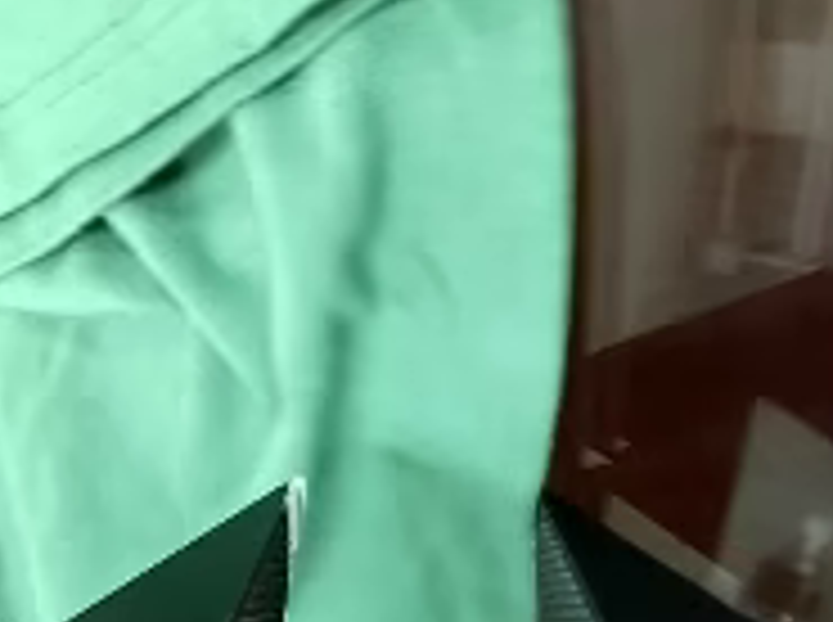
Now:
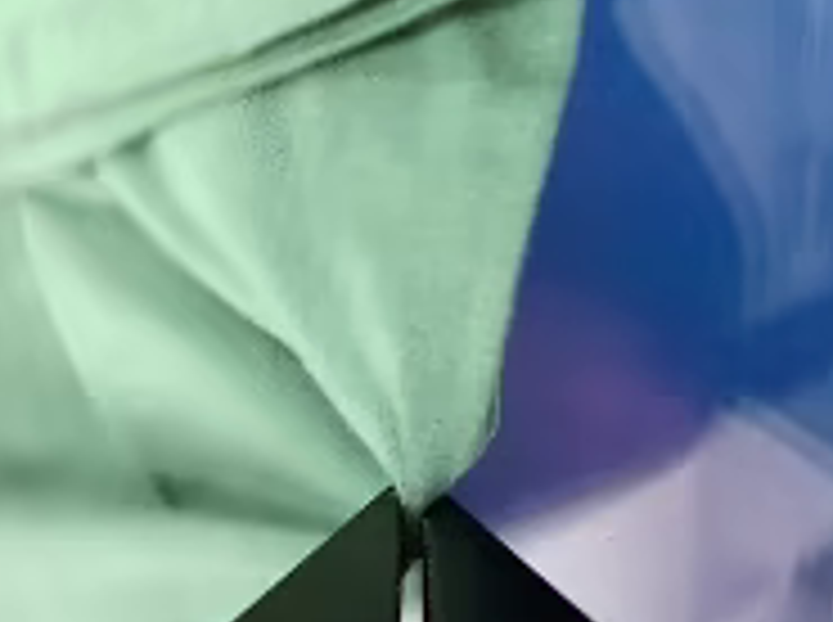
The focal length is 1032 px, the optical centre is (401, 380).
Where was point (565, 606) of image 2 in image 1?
on the gripper
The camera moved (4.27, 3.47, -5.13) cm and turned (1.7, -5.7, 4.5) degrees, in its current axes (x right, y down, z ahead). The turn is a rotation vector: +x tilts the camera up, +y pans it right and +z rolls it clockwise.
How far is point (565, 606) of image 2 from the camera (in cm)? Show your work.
In image 1: it moves with the camera, so can't triangulate
Estimated depth ≈ 14.7 cm
